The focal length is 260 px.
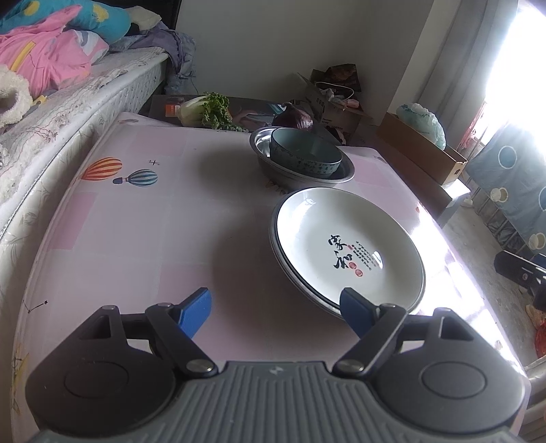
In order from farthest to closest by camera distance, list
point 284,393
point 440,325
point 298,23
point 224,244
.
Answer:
point 298,23, point 224,244, point 440,325, point 284,393

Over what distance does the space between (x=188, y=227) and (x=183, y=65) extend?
4.411ft

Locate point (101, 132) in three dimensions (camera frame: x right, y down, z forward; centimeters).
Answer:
(-47.0, -27.6, 53.4)

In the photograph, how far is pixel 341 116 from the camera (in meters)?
1.521

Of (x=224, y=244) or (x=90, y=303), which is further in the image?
(x=224, y=244)

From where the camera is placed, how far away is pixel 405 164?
94.9 cm

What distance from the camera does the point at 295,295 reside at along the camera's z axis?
248 millimetres

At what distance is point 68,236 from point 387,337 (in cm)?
30.4

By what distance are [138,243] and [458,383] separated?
274 millimetres

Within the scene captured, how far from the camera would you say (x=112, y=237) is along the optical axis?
0.767ft

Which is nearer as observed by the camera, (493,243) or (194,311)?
(194,311)

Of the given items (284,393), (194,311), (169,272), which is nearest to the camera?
(284,393)

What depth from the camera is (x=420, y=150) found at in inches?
34.59

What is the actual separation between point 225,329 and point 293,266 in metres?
0.082

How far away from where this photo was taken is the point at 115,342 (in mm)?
62

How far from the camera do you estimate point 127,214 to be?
26.1cm

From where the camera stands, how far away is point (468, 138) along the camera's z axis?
6.118 feet

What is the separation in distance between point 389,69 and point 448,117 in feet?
1.524

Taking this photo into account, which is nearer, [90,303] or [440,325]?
[440,325]

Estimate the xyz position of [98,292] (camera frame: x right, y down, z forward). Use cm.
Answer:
(-16.2, 5.4, 18.8)

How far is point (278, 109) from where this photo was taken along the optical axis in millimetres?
794

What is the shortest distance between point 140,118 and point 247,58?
53.72 inches

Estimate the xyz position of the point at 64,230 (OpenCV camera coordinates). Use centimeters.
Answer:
(-24.1, -0.4, 21.8)
